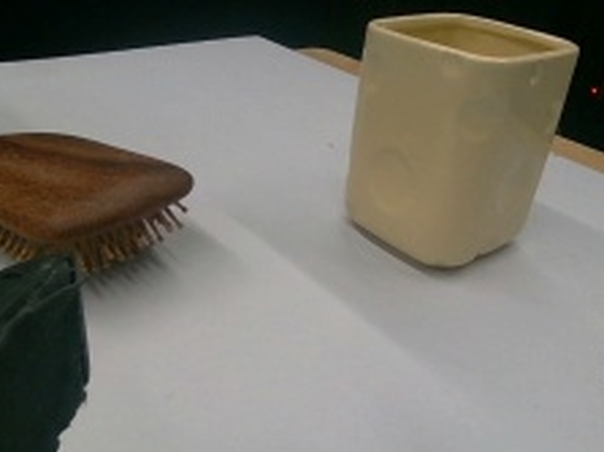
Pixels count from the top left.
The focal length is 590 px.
If you stretched a string from pixel <220, 442> straight to pixel <564, 323>, how long would it be? In inches, please. Just the number.
=> 6.7
distance from camera to pixel <518, 39>? In inches, please. Just the number.
=> 12.0
How far off is pixel <329, 123> from whoever took this picture? In inches, please. Just the number.
=> 18.8
What is the depth value of pixel <505, 347>? In inches, please. Just the number.
=> 10.1
Work out how far pixel <394, 431> is from the camera's viewpoint. In inches, please. Just the number.
=> 8.3
What's the range from the camera to pixel <515, 447>? In inches, please. Just the number.
=> 8.3
Which one is closer up, pixel <564, 323> or pixel <220, 442>?
=> pixel <220, 442>
